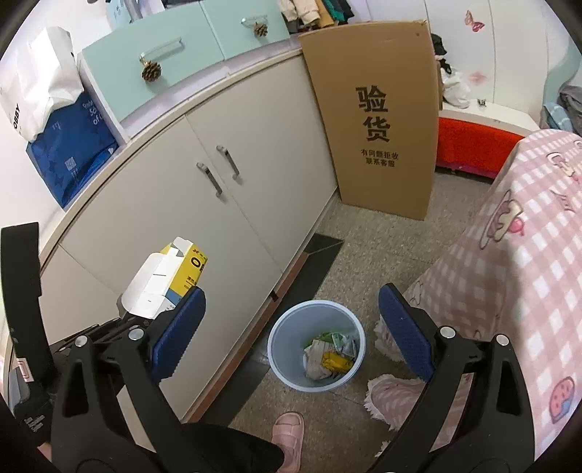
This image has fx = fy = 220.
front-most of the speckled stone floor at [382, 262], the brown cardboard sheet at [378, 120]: brown cardboard sheet
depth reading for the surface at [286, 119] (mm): 682
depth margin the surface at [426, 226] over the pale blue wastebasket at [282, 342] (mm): 314
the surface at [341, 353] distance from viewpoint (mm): 623
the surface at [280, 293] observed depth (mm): 894
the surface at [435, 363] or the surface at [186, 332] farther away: surface at [186, 332]
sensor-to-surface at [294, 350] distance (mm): 638
